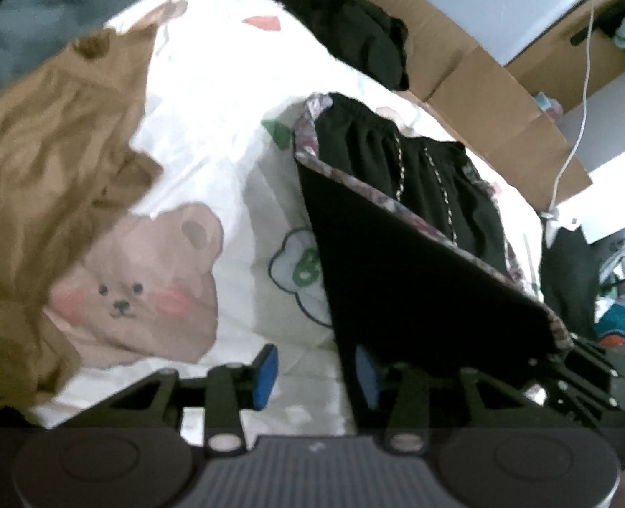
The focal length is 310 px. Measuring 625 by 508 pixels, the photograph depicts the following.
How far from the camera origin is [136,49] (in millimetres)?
313

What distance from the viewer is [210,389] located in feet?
0.265

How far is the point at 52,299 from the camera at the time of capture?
0.229 m

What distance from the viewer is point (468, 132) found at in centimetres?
66.4

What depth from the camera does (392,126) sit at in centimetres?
46.1

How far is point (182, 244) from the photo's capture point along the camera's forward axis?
0.303 m

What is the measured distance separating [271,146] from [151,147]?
0.159 meters

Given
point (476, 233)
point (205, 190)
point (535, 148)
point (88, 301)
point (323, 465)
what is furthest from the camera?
point (535, 148)

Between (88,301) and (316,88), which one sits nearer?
(88,301)

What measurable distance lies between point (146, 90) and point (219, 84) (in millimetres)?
107

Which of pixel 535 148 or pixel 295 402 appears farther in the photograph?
pixel 535 148

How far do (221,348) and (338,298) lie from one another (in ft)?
0.438

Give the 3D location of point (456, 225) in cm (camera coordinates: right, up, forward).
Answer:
(22.9, 4.9, 45.6)

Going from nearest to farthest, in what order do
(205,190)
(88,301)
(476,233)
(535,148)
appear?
(88,301) → (205,190) → (476,233) → (535,148)

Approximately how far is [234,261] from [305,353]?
0.124 meters

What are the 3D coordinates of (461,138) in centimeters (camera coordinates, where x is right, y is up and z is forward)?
(37.1, 29.8, 67.4)

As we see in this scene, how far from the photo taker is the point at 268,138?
15.84 inches

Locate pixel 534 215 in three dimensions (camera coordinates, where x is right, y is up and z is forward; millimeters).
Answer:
(562, 109, 633)

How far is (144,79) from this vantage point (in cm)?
33.3

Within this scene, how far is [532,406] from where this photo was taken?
58mm

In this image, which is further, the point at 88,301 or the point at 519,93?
the point at 519,93

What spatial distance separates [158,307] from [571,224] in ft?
3.081

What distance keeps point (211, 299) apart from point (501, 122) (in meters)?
0.733
